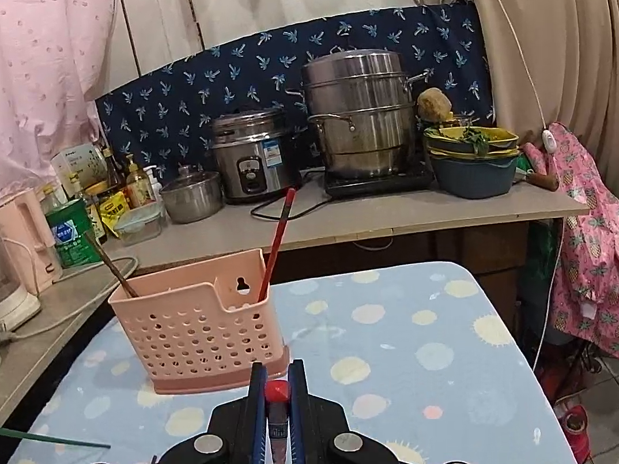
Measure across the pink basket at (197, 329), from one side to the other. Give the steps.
Physical size ≈ 16.0 cm
Opposite edges: (183, 265), (214, 390)
Size in the image = √((214 - 183)² + (390 - 265)²) = 129 px
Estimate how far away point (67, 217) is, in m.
0.783
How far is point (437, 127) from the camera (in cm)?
87.8
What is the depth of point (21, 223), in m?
0.669
